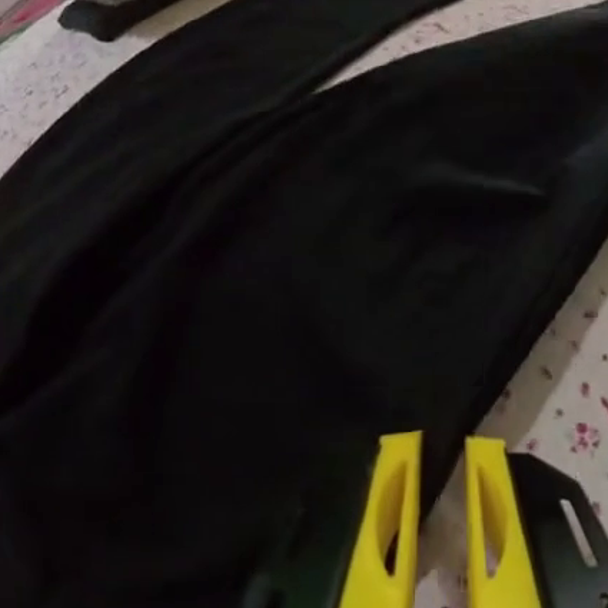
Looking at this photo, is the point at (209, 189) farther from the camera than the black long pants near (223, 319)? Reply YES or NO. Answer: YES
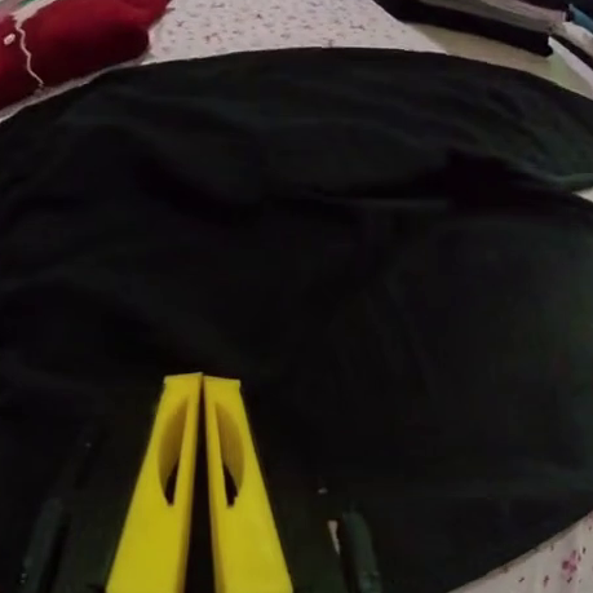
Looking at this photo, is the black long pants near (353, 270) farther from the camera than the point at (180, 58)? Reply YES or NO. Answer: NO
